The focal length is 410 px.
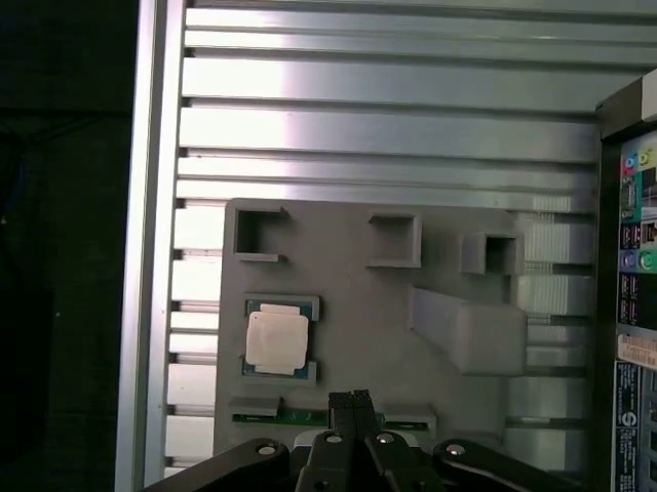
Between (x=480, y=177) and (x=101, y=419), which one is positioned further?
(x=101, y=419)

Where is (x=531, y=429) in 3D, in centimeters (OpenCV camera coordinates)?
(15.8, 13.8, 31.0)

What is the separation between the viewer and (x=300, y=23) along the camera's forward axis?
1.049 feet

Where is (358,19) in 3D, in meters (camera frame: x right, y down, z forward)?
(0.026, -0.182, 0.320)

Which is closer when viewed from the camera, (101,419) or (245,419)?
(245,419)

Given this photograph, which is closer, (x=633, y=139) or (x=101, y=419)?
(x=633, y=139)

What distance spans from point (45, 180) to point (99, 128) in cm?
21.6

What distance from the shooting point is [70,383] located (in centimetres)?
114.6

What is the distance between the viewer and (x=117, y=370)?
114.7 centimetres

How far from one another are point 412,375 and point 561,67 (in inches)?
10.54

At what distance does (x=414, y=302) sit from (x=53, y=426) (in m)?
1.277

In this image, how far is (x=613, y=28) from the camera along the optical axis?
0.318m

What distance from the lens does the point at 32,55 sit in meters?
1.158

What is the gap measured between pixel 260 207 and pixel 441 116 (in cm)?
16.1

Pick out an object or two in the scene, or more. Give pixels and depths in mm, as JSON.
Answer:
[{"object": "cpu", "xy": [277, 341], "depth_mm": 291}]

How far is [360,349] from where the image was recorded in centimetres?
30.6

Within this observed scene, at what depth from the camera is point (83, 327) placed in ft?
3.774

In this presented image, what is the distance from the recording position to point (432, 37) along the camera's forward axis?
1.046 feet
